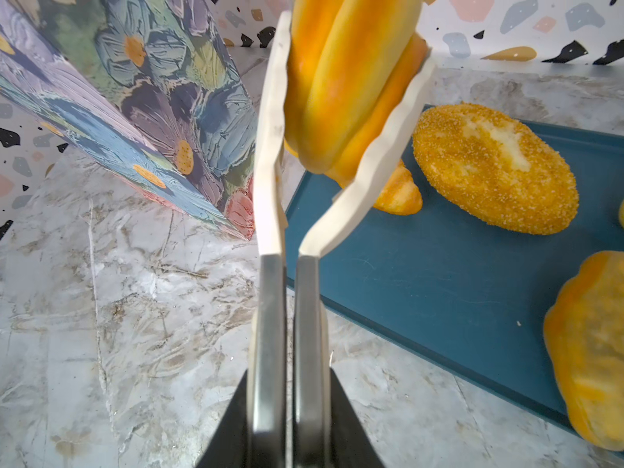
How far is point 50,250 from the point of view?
0.400 m

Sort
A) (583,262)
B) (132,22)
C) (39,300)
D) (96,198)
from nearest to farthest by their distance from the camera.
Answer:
(132,22)
(583,262)
(39,300)
(96,198)

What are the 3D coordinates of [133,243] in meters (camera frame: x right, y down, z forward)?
(-0.271, 0.014, 0.373)

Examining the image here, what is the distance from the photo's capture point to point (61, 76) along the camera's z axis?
13.7cm

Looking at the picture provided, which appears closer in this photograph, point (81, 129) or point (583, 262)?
point (81, 129)

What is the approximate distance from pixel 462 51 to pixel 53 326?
0.705m

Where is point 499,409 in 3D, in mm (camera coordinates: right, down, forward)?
(159, 141, 241)

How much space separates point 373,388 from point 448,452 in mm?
71

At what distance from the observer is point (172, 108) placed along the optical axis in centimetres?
19.6

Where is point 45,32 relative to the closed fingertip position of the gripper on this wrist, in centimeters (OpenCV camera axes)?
(-11.7, -13.9, 1.8)

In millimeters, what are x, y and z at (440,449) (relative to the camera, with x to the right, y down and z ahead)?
(109, 173, 237)

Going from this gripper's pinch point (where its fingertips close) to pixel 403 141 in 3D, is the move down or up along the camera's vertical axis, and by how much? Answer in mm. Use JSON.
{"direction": "up", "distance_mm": 81}

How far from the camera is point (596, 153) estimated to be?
302mm

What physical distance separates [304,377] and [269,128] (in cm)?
7.6

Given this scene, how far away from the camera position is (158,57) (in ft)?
0.588

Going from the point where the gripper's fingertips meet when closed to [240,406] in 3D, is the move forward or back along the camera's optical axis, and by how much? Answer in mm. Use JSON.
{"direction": "back", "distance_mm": 24}

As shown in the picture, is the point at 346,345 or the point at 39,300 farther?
the point at 39,300

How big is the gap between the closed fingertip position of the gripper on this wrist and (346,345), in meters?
0.197

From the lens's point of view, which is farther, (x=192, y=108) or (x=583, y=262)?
(x=583, y=262)

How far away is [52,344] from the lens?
0.336 metres

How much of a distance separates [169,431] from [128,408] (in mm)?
61

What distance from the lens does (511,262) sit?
27.4 cm

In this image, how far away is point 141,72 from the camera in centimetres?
16.8

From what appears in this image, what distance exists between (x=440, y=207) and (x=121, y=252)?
0.436 m

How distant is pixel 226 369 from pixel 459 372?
9.17 inches

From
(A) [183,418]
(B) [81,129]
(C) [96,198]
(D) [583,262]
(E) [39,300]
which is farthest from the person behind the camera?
(C) [96,198]

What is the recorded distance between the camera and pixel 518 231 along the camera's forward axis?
27.1 centimetres
